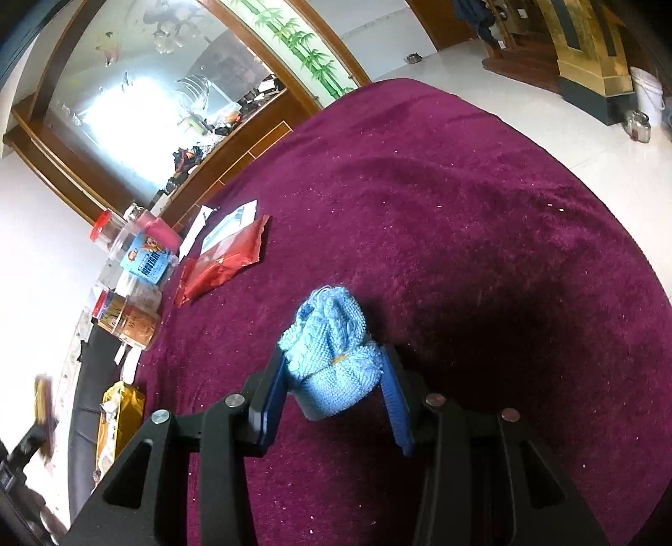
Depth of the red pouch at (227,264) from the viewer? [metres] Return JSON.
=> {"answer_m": 0.280}
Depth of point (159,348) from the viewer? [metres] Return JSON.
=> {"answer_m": 0.337}
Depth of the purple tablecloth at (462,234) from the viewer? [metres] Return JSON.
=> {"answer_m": 0.140}
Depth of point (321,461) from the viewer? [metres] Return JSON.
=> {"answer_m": 0.117}
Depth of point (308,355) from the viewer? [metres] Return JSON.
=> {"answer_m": 0.103}
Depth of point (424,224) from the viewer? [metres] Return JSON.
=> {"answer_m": 0.163}
